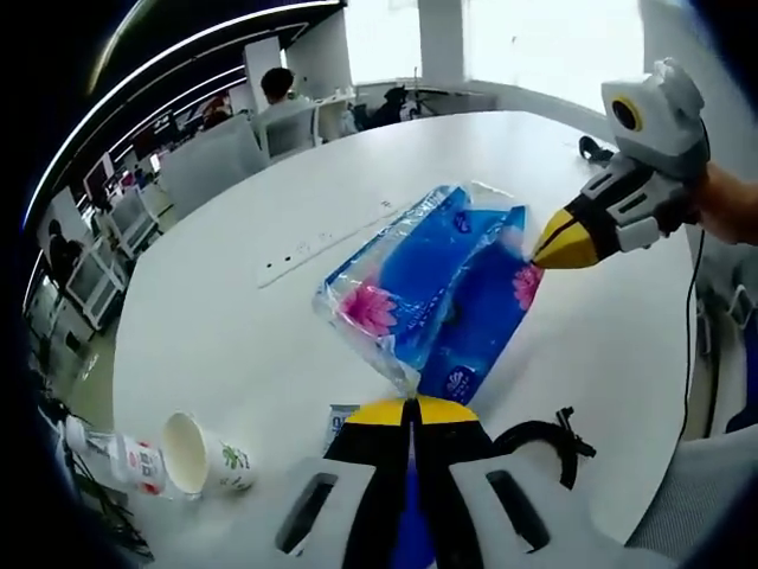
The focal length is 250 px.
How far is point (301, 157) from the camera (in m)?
0.718
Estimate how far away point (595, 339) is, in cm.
23.3
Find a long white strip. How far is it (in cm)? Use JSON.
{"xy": [326, 243], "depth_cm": 37.6}
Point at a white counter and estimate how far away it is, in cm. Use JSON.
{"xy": [225, 320], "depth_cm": 29.3}
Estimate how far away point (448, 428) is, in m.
0.077
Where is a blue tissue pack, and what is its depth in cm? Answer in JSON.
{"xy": [432, 291], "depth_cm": 14.5}
